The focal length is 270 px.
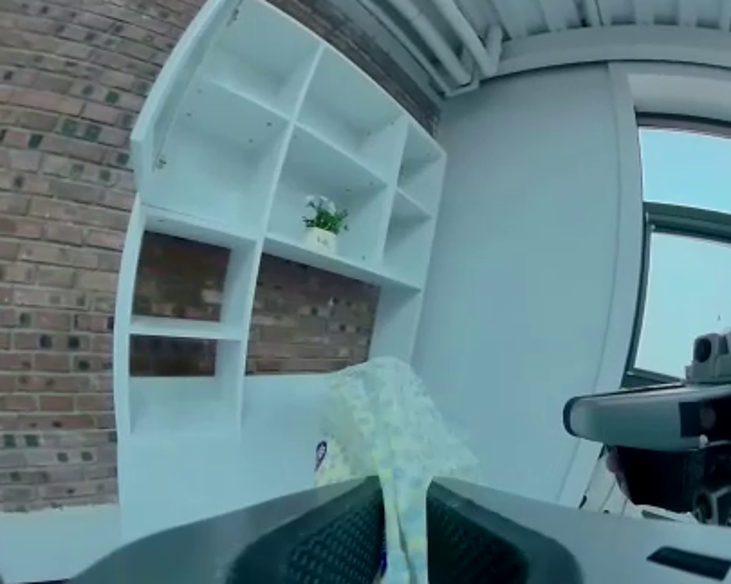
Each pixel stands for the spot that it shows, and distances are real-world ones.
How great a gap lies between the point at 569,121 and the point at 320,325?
1.61 meters

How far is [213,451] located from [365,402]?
59.9 cm

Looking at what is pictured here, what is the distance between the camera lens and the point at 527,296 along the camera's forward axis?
3.534ft

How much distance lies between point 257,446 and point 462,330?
99.6cm

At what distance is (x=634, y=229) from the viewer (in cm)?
84.9

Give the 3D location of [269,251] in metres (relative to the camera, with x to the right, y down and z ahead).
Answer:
(-0.318, -0.140, 0.913)

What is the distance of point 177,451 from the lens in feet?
1.55

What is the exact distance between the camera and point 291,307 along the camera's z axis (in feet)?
3.62

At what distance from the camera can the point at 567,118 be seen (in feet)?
3.65

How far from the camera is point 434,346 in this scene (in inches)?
51.07

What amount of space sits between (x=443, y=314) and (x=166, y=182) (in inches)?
47.45

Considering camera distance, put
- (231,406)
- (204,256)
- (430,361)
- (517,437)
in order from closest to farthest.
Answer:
(231,406) < (204,256) < (517,437) < (430,361)

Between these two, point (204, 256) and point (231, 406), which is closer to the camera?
point (231, 406)

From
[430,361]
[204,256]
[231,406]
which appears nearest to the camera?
[231,406]

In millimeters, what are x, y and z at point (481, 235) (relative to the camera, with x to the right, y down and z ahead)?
(556, -295, 1278)

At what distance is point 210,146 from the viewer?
0.78 metres

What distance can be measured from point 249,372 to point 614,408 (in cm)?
107.8

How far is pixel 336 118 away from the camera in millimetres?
1076

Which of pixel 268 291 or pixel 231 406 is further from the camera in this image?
pixel 268 291

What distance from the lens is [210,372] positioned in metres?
0.86

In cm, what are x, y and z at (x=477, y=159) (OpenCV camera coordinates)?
(58.3, -74.5, 138.6)

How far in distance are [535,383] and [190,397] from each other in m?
1.29
